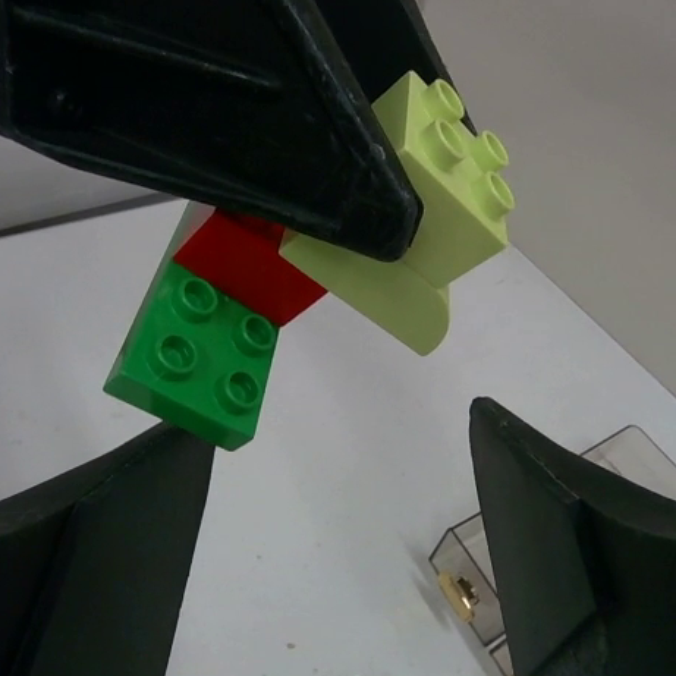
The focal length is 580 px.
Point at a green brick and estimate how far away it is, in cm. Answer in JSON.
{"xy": [194, 357], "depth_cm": 12.0}
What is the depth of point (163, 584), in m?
0.110
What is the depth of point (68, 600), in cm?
7.6
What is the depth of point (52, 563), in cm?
7.2
